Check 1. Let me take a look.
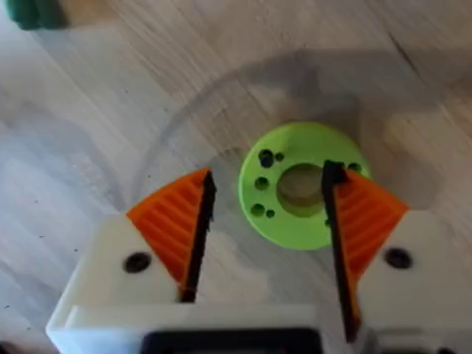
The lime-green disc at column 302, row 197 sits 25.4 centimetres from the camera.
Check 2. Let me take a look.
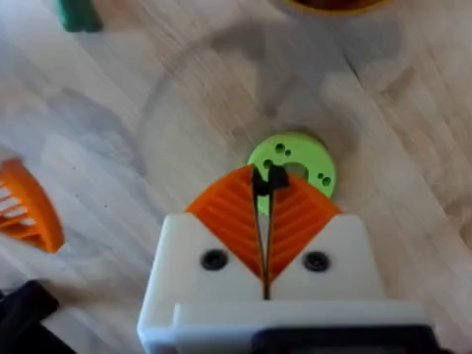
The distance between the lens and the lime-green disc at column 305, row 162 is 34.6 centimetres.
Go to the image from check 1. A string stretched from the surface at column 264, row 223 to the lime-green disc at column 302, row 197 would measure 3.3 centimetres.
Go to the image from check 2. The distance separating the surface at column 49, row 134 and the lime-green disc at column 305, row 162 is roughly 25.1 centimetres.
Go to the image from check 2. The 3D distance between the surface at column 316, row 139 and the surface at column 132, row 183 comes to 19.4 centimetres.
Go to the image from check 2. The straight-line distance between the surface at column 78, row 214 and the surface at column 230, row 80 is 21.2 centimetres.
